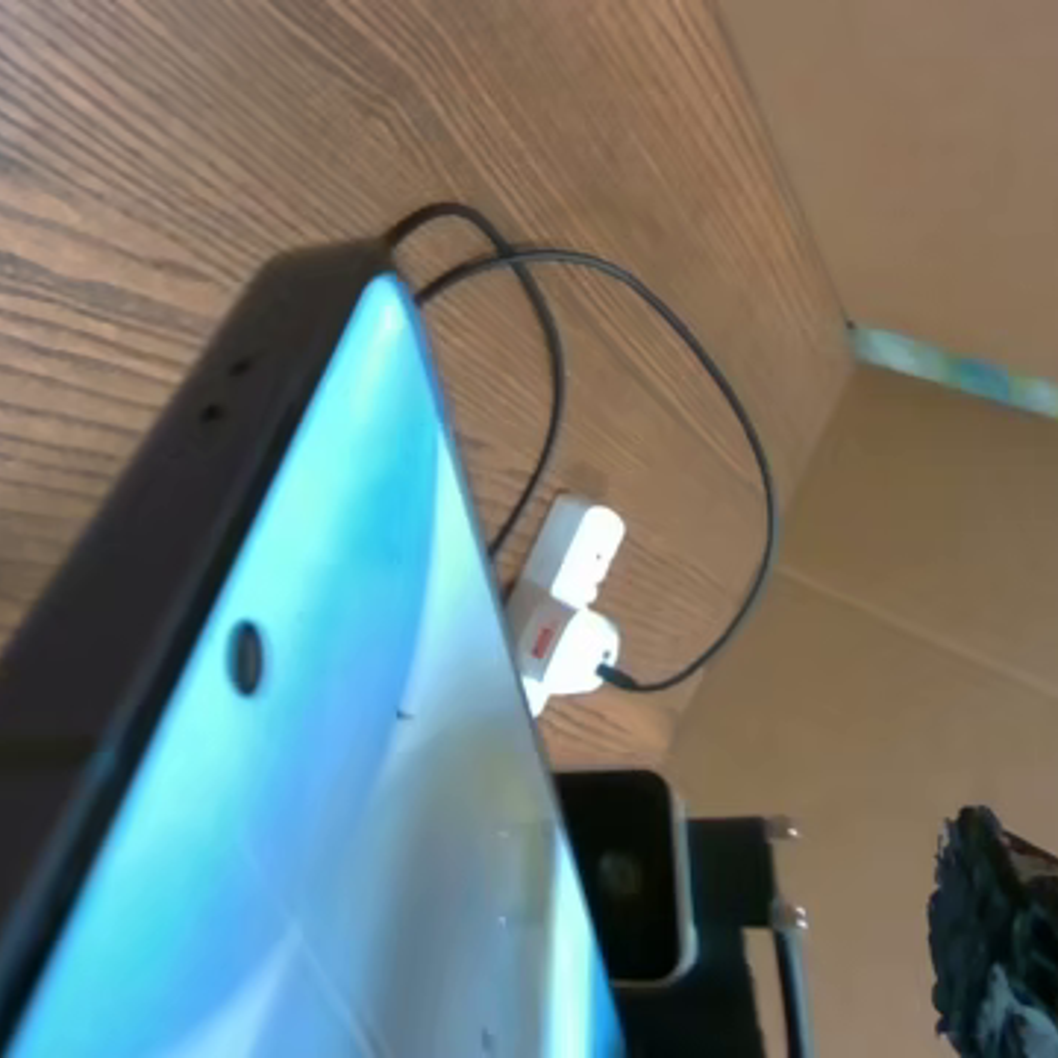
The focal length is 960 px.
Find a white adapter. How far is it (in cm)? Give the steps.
Location: (565, 642)
Endpoints: (559, 693), (569, 496)
Apparent size = sqrt((569 - 559)**2 + (693 - 496)**2) = 197 px
Real size ~ 11.2 cm
Depth = focal length * real size / apparent size = 960 * 11.2 / 197 = 54.6 cm
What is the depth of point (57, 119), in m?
0.262
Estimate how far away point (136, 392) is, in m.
0.315
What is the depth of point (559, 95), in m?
0.424
